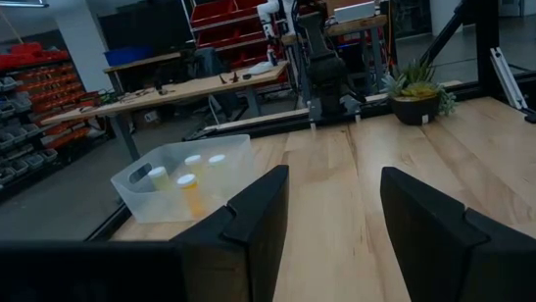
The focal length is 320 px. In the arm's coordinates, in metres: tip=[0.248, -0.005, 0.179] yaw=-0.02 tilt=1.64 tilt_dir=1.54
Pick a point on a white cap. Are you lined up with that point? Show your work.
White cap: pixel (186, 179)
Where the gripper would land, going straight down: below the picture
Offset right in the picture ≈ -0.219 m
Offset up in the picture ≈ 0.325 m
Picture right, in the arm's axes = (cos(yaw), sin(yaw)) = (cos(-0.02), sin(-0.02)) = (1.000, -0.020)
Picture up, in the arm's axes = (-sin(yaw), cos(yaw)) = (0.020, 1.000)
Move = offset right × picture right + offset up × picture up = -0.219 × (1.000, -0.020) + 0.325 × (0.020, 1.000) = (-0.212, 0.329) m
New position = tip + move = (0.248, -0.005) + (-0.212, 0.329) = (0.036, 0.324) m
Length of the move = √((-0.212)² + 0.329²) = 0.391 m
Lined up (within 0.02 m)? 0.391 ≥ 0.02, so no
